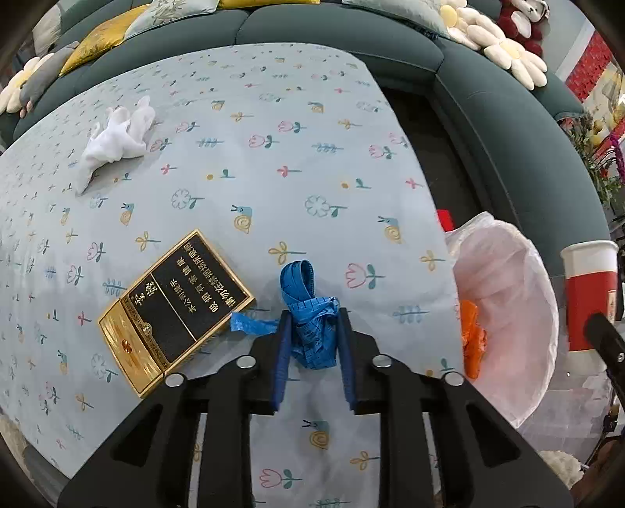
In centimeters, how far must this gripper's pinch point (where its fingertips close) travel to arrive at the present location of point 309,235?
4.9

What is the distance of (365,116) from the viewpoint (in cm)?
19.8

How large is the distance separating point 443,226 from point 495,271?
25.1 cm

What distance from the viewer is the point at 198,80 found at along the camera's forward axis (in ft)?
0.693

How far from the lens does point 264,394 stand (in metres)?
0.065

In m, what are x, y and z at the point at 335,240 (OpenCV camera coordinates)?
(0.013, -0.008, 0.147)

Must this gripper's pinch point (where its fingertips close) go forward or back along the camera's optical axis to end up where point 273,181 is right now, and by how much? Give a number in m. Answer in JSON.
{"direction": "forward", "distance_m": 0.029}

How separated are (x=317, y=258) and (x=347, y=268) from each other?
19 mm

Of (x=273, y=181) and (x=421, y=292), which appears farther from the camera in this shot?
(x=273, y=181)

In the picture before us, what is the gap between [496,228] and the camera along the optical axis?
229 millimetres

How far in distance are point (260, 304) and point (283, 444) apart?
0.082m

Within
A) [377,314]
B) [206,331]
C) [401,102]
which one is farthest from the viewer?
[401,102]

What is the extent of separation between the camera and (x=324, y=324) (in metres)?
0.117

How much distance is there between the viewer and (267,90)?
0.204 metres

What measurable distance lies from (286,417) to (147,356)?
8.2 centimetres

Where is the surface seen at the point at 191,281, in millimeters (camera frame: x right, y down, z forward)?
(-66, 15, 118)

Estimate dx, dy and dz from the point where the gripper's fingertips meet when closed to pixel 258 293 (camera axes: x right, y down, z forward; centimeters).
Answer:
(-3.1, -1.3, 0.0)

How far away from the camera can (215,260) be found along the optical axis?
0.407 ft

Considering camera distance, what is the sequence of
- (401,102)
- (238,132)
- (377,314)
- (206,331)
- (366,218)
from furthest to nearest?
(401,102), (238,132), (366,218), (377,314), (206,331)

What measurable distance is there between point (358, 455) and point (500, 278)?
12.64 inches

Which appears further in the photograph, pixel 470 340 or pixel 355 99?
pixel 470 340

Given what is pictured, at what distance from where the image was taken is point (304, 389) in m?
0.114

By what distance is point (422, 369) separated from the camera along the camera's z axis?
0.121 meters

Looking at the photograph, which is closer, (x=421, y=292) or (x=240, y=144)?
(x=421, y=292)

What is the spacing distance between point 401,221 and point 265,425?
6.02 inches

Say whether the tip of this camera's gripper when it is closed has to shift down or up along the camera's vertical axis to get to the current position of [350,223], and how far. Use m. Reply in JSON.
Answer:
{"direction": "up", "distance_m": 0.054}

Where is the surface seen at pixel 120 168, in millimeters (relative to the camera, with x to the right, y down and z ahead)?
(-173, -77, 155)
